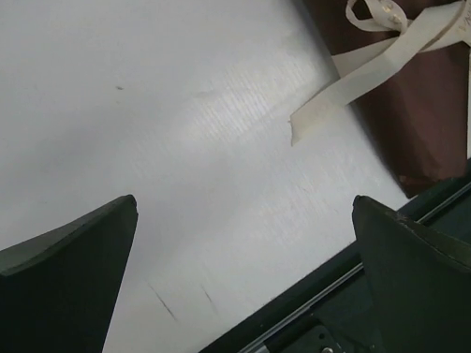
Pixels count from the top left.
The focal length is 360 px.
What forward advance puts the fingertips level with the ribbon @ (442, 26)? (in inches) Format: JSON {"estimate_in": 8.7}
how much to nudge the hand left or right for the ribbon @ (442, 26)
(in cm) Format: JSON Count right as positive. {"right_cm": 16.1}
